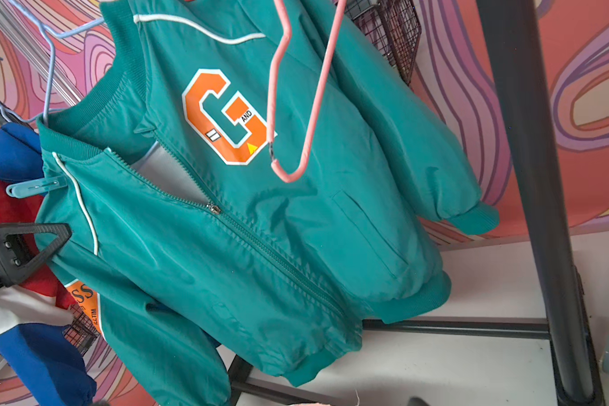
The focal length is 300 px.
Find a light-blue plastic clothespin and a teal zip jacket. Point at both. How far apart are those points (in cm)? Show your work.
Light-blue plastic clothespin: pixel (34, 188), depth: about 36.4 cm
Teal zip jacket: pixel (263, 255), depth: about 39.0 cm
Difference across the image: about 28.8 cm
Depth difference = 39.0 - 36.4 = 2.6 cm
Straight-line distance = sqrt(difference across the image^2 + depth difference^2) = sqrt(28.8^2 + 2.6^2) = 28.9 cm
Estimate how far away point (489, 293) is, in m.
0.493
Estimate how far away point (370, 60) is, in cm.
30.5
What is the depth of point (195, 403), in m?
0.442
